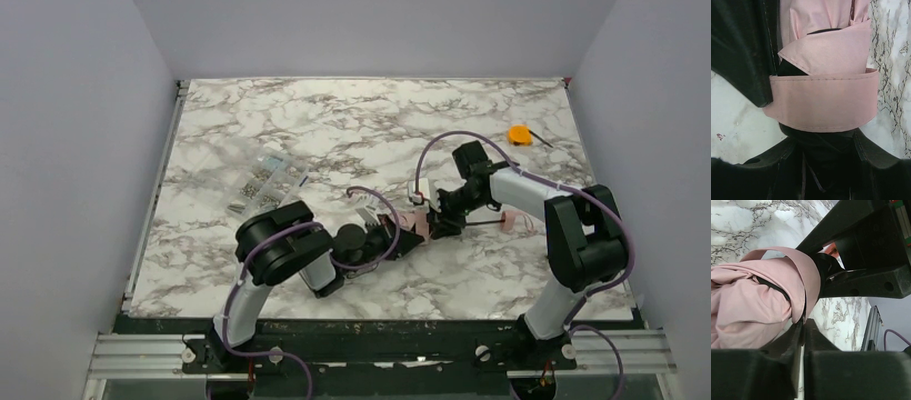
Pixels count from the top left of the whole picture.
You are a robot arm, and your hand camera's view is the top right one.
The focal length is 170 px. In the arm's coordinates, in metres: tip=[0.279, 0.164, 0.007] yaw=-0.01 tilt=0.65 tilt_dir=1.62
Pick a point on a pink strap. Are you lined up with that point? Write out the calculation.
Pink strap: pixel (821, 102)
Going straight down, the gripper lands at: (828, 127)
Error right in the image ≈ 0.002 m
Error up in the image ≈ 0.034 m
Image right, in the arm's axes = (cos(yaw), sin(yaw)) = (cos(-0.01), sin(-0.01)) = (1.000, -0.010)
Image up, in the arm's axes = (-sin(yaw), cos(yaw)) = (0.010, 1.000)
Move = error right · image right + error up · image up = 0.002 · (1.000, -0.010) + 0.034 · (0.010, 1.000) = (0.002, 0.034) m
Goal = tip + move = (0.279, 0.164) + (0.002, 0.034) = (0.281, 0.198) m
Length of the move = √(0.002² + 0.034²) = 0.034 m
Lined up (within 0.02 m)? 0.034 ≥ 0.02, so no
